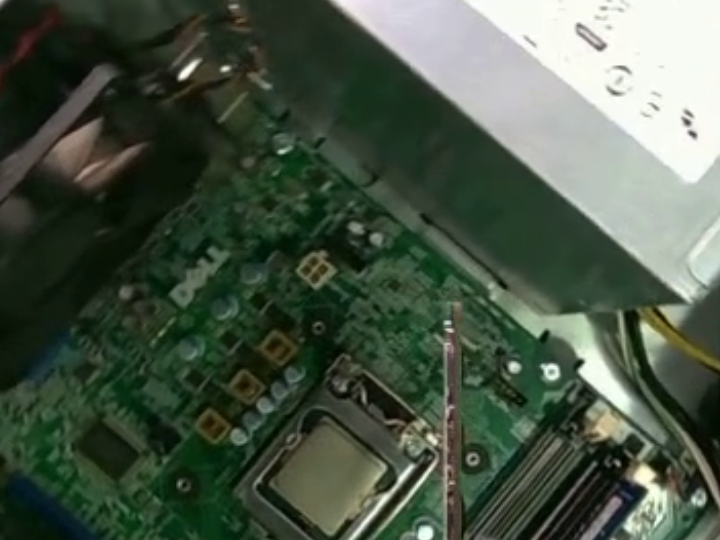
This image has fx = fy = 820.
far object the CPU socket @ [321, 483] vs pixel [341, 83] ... The CPU socket @ [321, 483]
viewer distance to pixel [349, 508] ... 29.3 cm
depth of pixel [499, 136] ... 16.5 cm
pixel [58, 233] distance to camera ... 20.6 cm
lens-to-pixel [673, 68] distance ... 16.5 cm
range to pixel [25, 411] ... 30.4 cm
